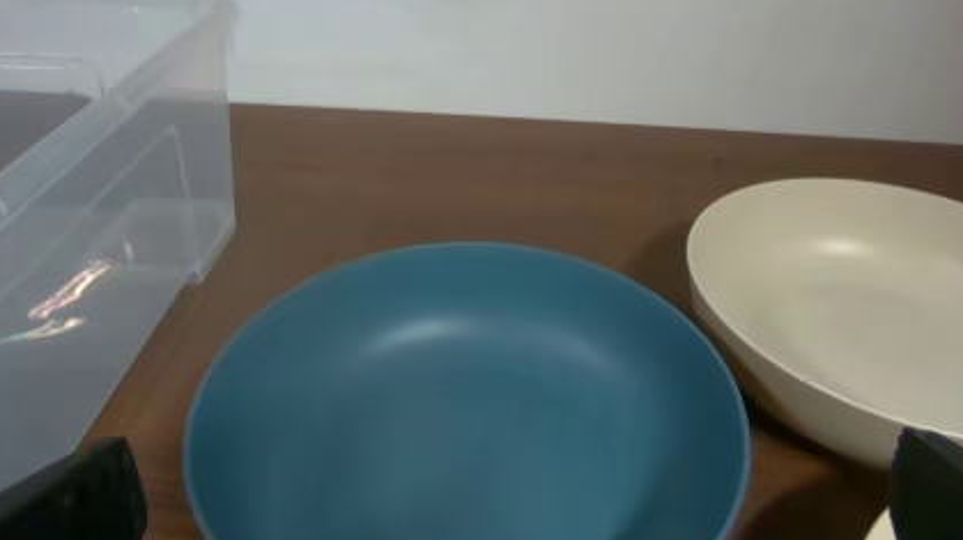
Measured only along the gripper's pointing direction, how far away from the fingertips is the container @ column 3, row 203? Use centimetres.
13.7 centimeters

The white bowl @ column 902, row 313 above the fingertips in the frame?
Yes

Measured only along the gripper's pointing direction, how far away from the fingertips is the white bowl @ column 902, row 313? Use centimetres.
27.3 centimeters

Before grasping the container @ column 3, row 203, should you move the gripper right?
No

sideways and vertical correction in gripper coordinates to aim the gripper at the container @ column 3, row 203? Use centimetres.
Left: 15.6 centimeters, then down: 2.4 centimeters

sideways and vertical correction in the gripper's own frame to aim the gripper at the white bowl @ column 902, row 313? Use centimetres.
Right: 21.7 centimeters, then down: 15.0 centimeters

